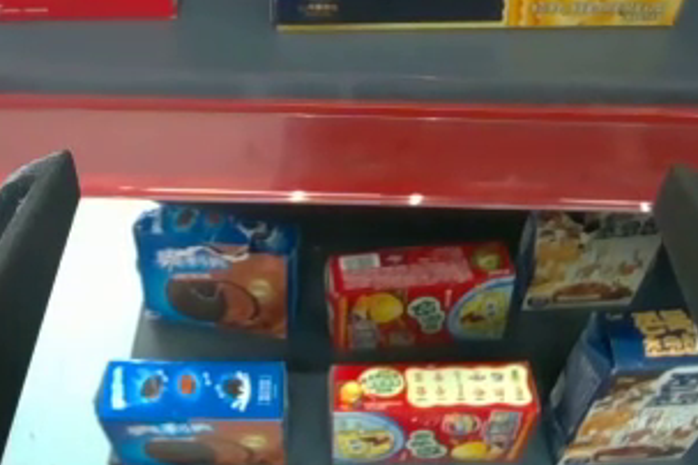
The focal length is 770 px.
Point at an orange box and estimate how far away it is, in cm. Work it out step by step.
Position in the image: (415, 413)
Endpoints: (333, 414), (538, 411)
Size in pixels = √((538 - 333)² + (414 - 411)²) = 205 px
Actual size ≈ 14.6 cm
Distance = focal length · actual size / size in pixels = 770 · 14.6 / 205 = 54.8 cm
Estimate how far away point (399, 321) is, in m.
0.626
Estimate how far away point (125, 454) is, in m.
0.578
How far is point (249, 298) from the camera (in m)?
0.622
